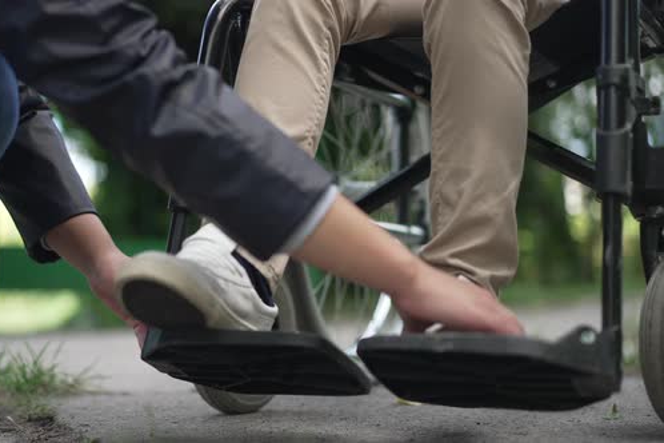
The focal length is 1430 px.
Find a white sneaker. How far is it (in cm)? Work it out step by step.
Position in the image: (194, 287)
Edges: (118, 278), (278, 308)
Size in the image = √((278 - 118)² + (308 - 278)²) = 163 px
Actual size ≈ 15.7 cm
Distance from the camera = focal length · actual size / size in the image = 1430 · 15.7 / 163 = 137.7 cm
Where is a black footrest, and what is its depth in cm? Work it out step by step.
Position in the image: (495, 370)
Edges: (364, 362), (618, 375)
Size in the image = √((618 - 364)² + (375 - 362)²) = 254 px
Actual size ≈ 23.9 cm
Distance from the camera = focal length · actual size / size in the image = 1430 · 23.9 / 254 = 134.6 cm
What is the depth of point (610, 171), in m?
1.381
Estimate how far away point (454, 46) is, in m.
1.500
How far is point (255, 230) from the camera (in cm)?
129.3
